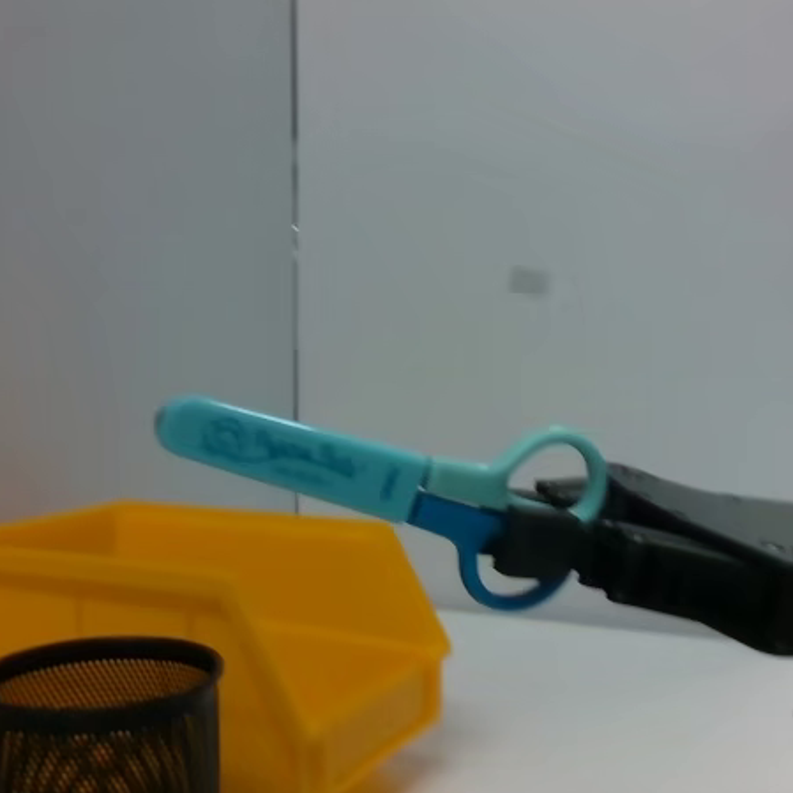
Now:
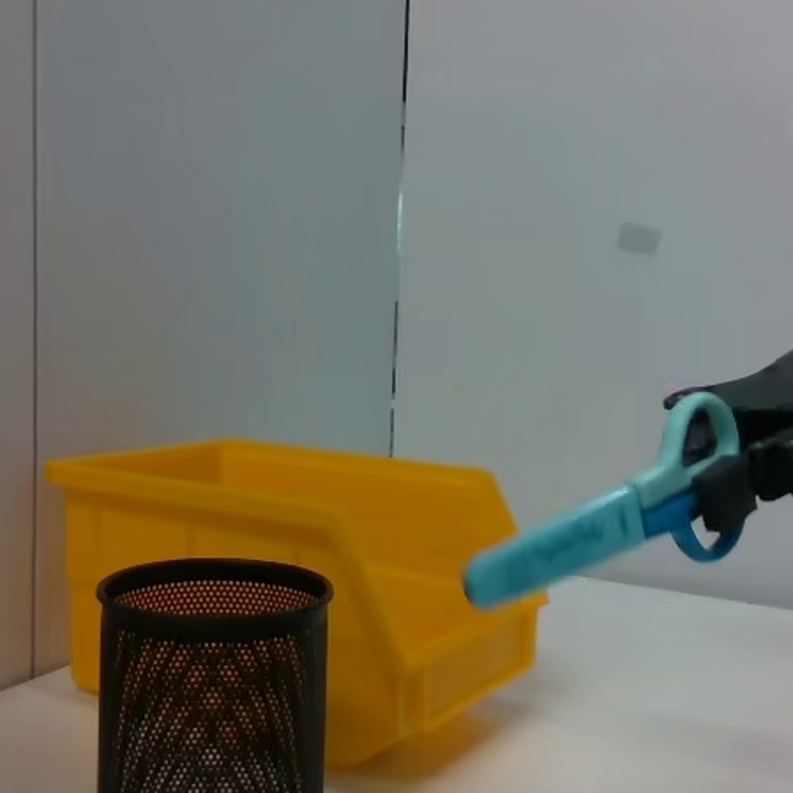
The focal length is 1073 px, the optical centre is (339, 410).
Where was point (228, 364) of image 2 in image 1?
[121, 422]
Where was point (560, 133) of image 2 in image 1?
[446, 177]
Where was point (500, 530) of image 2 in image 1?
[403, 584]
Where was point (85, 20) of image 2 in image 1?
out of view
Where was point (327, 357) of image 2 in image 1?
hidden
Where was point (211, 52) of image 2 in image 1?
[88, 107]
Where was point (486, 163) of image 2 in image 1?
[376, 208]
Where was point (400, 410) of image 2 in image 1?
hidden
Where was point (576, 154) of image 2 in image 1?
[463, 197]
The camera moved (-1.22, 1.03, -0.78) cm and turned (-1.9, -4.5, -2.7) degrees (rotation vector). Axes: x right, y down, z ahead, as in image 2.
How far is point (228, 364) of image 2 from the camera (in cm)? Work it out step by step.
Match in image 1: (121, 422)
Lens distortion: small
Without the rotation = (121, 422) rotated by (1.9, 4.5, 2.7) degrees = (208, 378)
Shift in x = 208 - 228 = -20 px
Pixels from centre = 208 - 339 = -131 px
Depth = (focal length * move right - pixels from centre * move ahead) / shift = (1073 * (-1.22) - (-131) * (-0.78)) / (-20) = (-1309.06 - 102.18) / (-20) = -1411.24 / (-20) = 70.6 cm
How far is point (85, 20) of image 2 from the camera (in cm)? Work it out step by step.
Match in image 1: out of view, so can't triangulate
Estimated depth: about 58.5 cm
